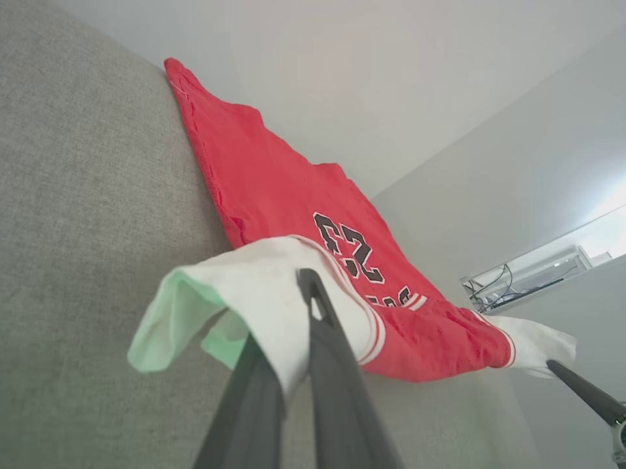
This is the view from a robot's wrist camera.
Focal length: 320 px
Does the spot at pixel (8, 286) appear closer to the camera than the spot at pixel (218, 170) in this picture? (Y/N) Y
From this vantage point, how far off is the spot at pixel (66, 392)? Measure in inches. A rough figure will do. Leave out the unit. 5
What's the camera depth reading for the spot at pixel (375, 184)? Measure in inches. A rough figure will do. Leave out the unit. 31
